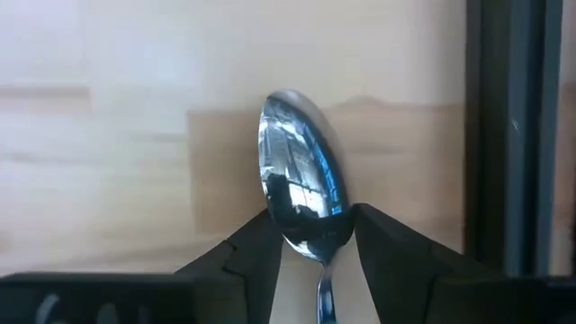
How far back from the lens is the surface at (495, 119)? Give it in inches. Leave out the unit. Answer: 4.1
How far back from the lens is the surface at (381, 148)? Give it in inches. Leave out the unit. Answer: 4.3
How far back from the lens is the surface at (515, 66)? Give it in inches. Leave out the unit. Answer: 3.9
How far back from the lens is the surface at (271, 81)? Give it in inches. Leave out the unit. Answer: 3.9
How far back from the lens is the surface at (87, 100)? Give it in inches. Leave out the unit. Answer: 3.6
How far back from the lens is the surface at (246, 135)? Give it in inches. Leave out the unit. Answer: 3.9
